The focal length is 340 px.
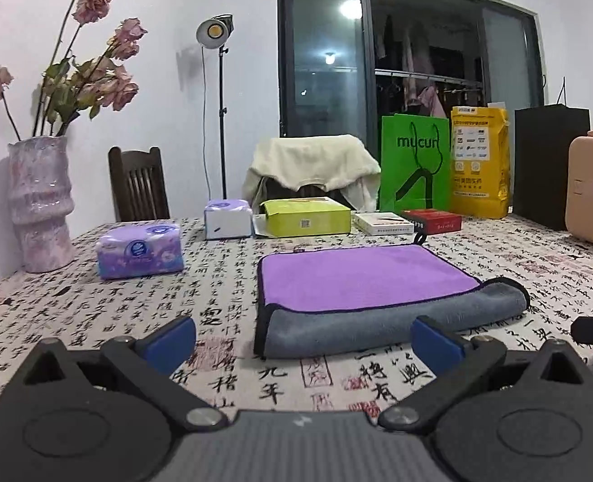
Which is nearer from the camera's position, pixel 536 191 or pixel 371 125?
pixel 536 191

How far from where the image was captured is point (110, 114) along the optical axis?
0.94 m

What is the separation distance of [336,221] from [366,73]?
1.92m

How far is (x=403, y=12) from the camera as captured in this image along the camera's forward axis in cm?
262.1

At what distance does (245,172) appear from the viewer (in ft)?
7.00

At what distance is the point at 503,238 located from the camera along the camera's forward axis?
2.057ft

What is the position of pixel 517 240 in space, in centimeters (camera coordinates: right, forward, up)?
(47.2, 61.3, 0.0)

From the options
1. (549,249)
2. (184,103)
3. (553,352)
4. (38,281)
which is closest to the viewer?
(553,352)

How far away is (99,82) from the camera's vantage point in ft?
1.56

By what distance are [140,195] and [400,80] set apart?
2.94m

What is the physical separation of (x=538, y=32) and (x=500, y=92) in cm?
87.2

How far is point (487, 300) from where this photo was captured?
31.4 cm

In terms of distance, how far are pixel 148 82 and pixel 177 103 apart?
0.46 meters

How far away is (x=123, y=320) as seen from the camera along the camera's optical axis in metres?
0.34

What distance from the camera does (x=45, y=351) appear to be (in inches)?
2.87

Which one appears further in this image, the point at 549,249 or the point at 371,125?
the point at 371,125

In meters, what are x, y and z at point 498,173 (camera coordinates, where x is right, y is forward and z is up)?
(0.549, 0.788, 0.181)
